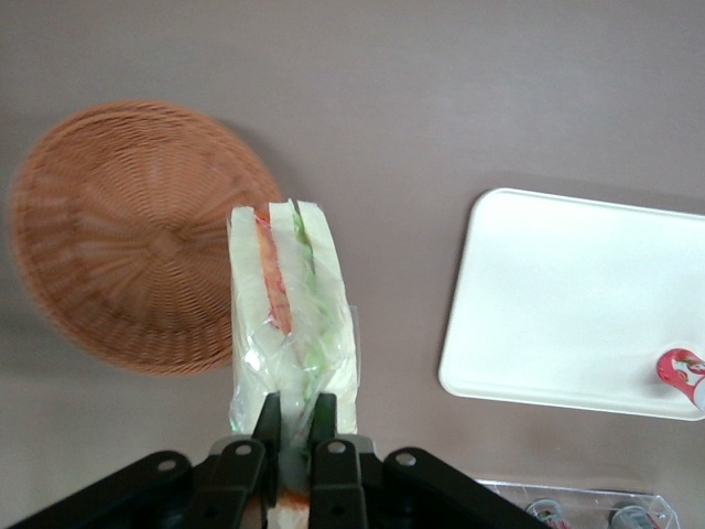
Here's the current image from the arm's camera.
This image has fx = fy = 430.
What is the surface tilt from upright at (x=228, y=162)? 36 deg
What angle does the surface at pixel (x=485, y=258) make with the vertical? 89 deg
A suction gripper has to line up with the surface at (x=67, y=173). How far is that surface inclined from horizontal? 53 deg
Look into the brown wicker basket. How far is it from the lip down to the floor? 0.043 meters
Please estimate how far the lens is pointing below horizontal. 75 deg
